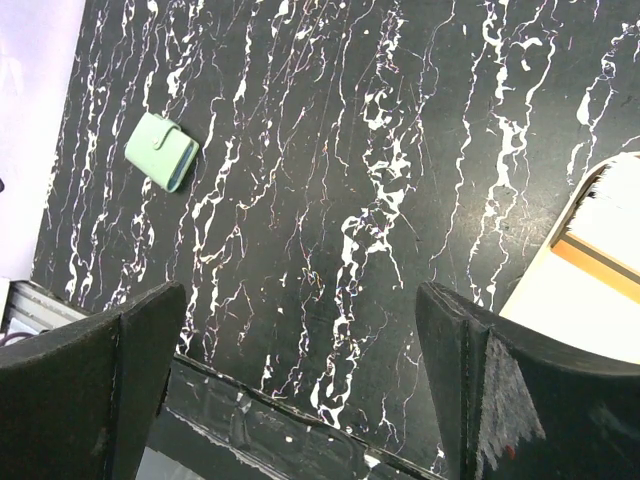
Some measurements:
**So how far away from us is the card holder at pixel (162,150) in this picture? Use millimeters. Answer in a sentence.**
I'd say 520 mm.

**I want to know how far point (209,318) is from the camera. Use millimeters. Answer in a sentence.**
It's roughly 485 mm from the lens.

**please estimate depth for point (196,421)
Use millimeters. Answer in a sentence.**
The depth is 485 mm.

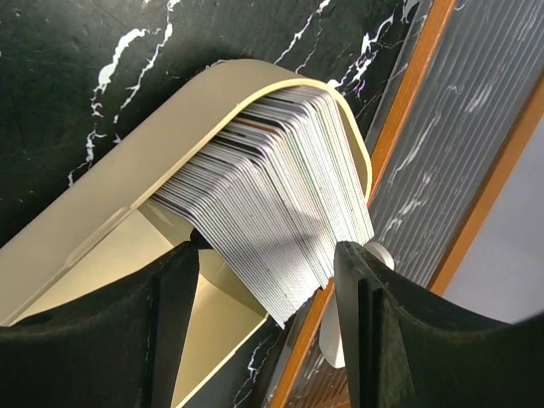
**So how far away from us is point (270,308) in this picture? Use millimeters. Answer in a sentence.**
I'd say 163 mm.

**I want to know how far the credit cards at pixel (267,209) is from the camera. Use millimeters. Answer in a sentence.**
It's roughly 135 mm from the lens.

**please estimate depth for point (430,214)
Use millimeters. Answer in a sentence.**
The depth is 326 mm.

